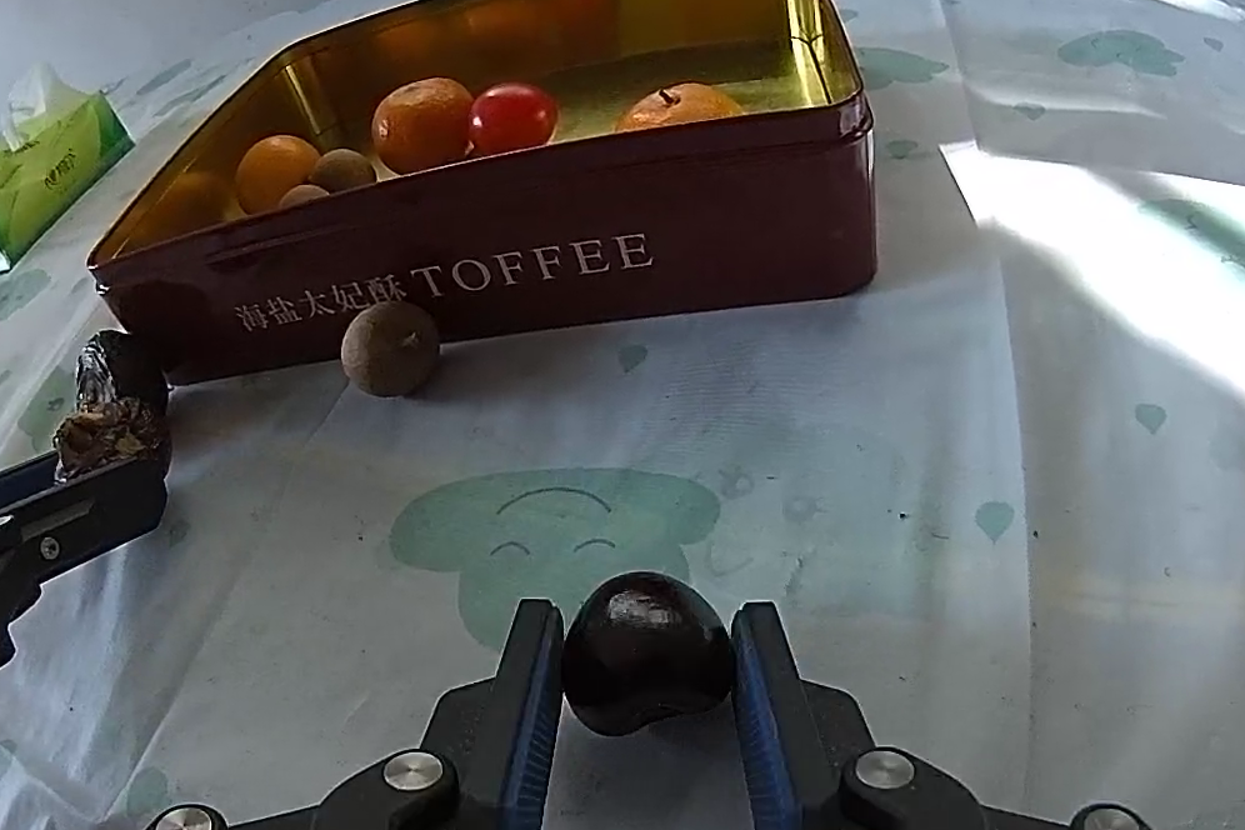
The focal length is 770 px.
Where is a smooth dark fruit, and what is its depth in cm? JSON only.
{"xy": [645, 641], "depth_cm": 11.1}
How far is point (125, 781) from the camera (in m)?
0.13
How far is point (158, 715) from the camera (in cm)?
14.0
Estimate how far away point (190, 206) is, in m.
0.25
